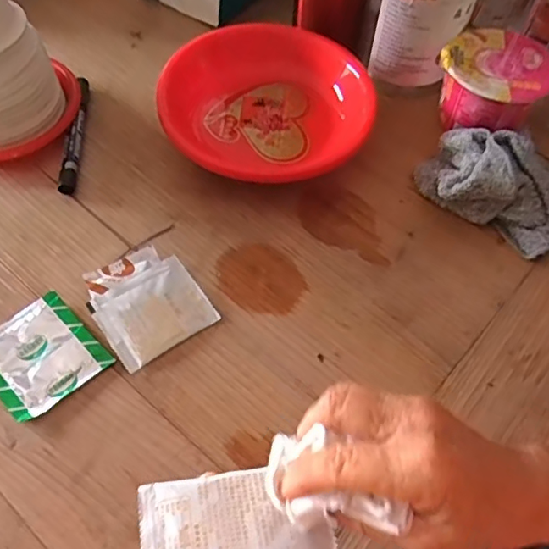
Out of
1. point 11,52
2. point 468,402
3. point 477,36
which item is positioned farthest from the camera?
point 477,36

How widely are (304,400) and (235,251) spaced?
5.37 inches

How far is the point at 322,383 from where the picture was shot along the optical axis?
1.319ft

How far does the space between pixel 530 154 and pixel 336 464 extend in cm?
34.6

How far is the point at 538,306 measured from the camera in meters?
0.442

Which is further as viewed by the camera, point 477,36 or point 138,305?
point 477,36

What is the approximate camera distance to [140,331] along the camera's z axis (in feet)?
1.340

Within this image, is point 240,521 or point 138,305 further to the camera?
point 138,305

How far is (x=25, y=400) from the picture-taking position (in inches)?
15.09

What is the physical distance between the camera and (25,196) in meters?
0.478

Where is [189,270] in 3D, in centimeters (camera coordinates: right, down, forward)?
(-6.9, -0.3, 44.5)

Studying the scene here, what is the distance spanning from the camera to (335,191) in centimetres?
49.5

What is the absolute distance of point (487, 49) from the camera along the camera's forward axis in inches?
19.64

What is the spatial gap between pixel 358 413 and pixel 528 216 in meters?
0.278

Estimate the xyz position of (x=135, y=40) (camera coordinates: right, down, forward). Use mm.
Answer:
(-148, -251, 591)

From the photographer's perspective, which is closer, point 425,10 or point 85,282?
point 85,282

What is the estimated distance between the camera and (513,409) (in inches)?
15.52

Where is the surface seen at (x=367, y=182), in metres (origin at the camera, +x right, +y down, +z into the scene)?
(0.084, -0.083, 0.501)

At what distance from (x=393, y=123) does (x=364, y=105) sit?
0.069m

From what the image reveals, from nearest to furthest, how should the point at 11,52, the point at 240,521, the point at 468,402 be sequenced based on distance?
the point at 240,521
the point at 468,402
the point at 11,52

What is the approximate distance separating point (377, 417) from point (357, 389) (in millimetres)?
21

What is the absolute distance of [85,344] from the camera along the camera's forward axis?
405 mm

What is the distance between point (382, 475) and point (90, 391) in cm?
23.1
